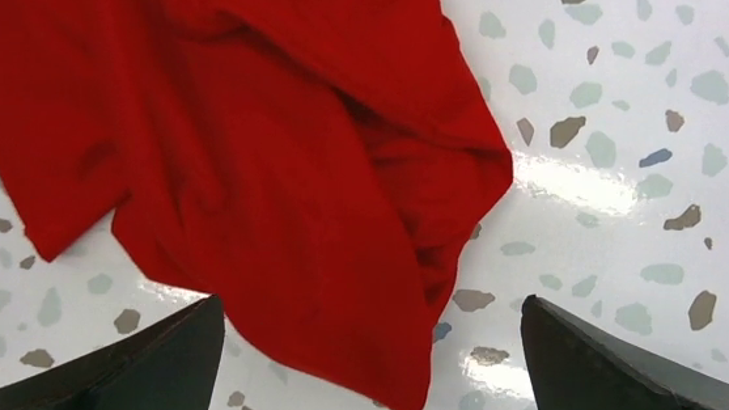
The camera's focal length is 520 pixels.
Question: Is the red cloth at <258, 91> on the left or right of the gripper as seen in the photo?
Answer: left

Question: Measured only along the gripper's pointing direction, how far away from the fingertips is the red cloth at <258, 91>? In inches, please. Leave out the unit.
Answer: 5.3

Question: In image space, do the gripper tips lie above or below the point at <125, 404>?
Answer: above

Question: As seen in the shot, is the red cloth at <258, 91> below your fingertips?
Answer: no

